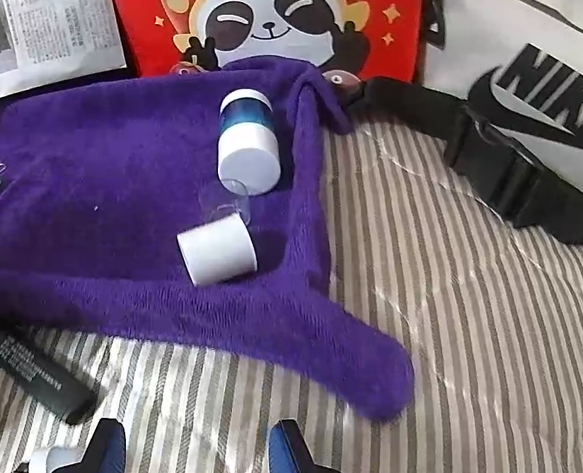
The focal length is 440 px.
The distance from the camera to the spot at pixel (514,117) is 27.1cm.
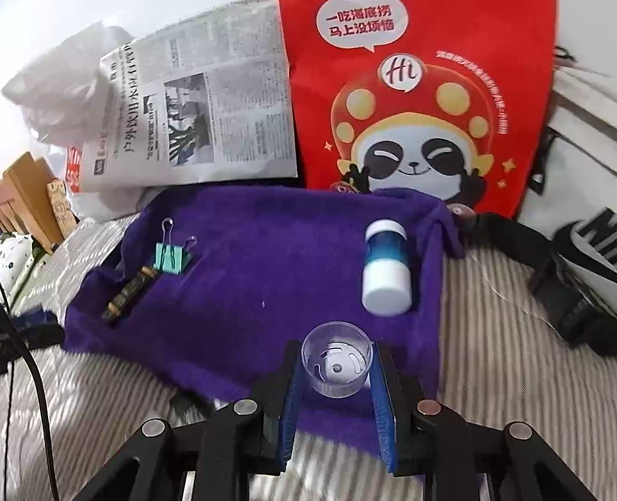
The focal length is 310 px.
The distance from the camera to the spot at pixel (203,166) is 32.4cm.
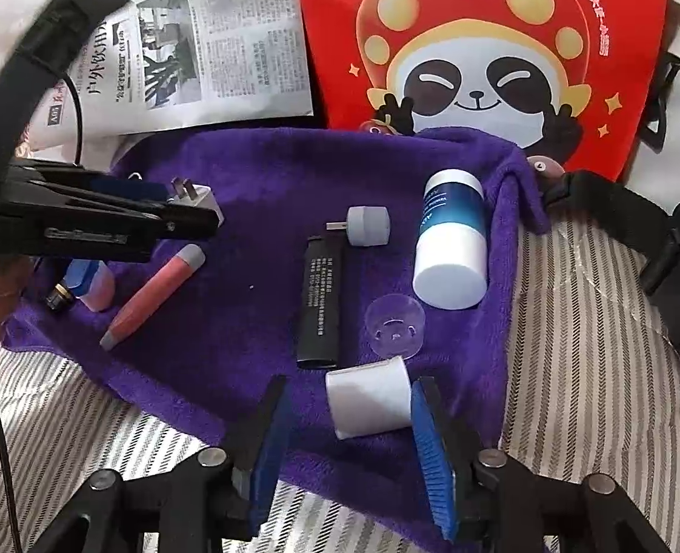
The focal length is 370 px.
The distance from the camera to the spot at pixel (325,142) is 25.5cm.
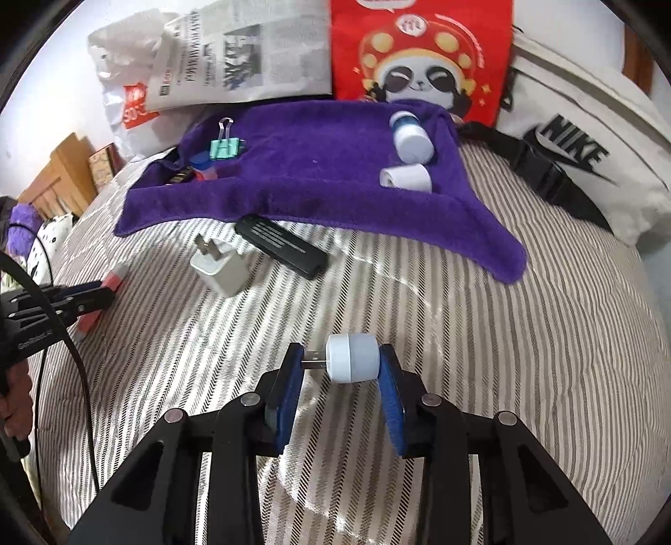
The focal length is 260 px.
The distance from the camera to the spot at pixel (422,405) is 7.4cm.
